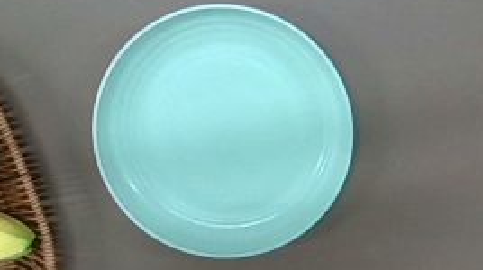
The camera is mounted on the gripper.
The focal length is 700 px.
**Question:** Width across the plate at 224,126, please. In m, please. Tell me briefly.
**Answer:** 0.20 m, roughly.

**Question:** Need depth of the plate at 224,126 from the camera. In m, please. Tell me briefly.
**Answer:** 0.55 m.

